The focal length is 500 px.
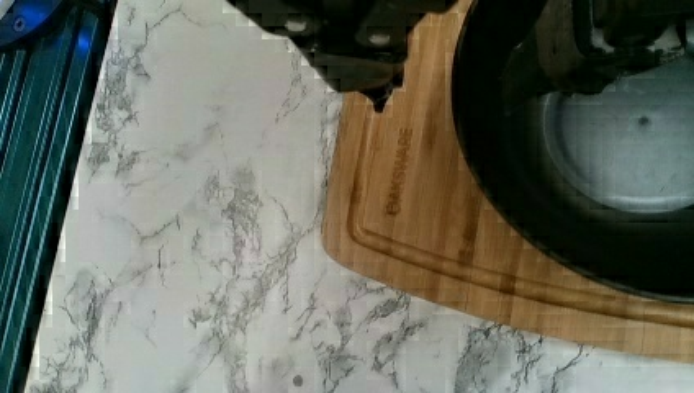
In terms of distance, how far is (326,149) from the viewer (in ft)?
1.037

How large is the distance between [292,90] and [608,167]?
192mm

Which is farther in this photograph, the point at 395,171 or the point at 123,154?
the point at 123,154

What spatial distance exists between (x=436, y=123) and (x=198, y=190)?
166 mm

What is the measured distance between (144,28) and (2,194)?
0.569 feet

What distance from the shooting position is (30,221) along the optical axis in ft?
1.259

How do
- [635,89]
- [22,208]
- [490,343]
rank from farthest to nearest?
[22,208] → [490,343] → [635,89]

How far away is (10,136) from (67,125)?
56mm

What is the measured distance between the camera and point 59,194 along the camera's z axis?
382 mm

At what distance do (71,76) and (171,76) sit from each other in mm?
98

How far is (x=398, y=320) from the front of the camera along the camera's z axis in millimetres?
288

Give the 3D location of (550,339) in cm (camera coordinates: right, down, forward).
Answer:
(10.1, 7.7, 26.2)

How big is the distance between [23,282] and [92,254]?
6.5cm

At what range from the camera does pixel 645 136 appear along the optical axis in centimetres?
24.6

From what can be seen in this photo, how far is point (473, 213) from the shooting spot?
0.266m

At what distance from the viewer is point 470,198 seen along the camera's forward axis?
0.877 ft

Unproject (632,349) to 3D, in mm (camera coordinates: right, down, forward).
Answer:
(129, 74, 236)

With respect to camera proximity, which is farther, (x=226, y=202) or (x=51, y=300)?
(x=51, y=300)

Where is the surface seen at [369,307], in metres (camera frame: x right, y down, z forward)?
(0.008, 0.067, 0.294)

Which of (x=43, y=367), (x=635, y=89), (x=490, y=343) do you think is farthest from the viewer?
(x=43, y=367)

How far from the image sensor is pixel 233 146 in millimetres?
337

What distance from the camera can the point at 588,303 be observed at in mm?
244

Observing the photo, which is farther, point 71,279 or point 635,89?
point 71,279
